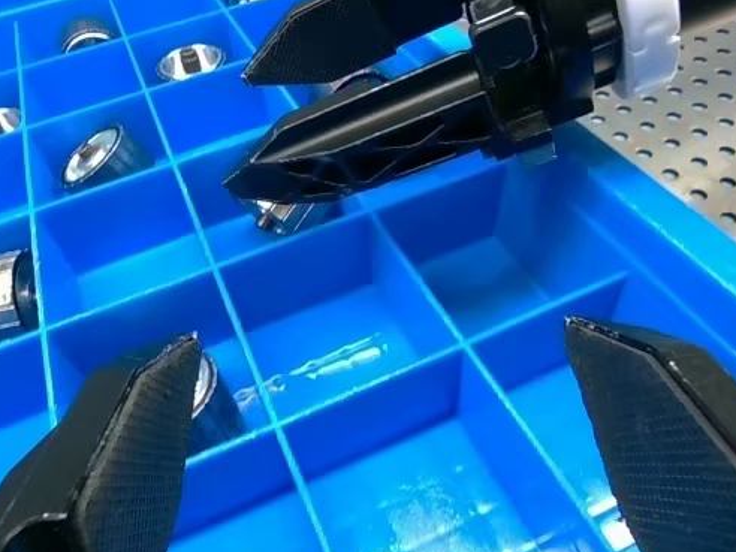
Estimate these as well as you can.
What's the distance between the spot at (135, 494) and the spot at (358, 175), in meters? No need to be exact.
Just about 0.10 m.

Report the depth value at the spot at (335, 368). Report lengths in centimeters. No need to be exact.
Estimated at 19 cm.

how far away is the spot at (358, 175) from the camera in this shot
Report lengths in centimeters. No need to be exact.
It's 16 cm away.

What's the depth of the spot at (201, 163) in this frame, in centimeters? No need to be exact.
It's 21 cm away.

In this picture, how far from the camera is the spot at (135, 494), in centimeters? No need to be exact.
About 7 cm from the camera.

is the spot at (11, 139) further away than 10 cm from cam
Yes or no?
yes

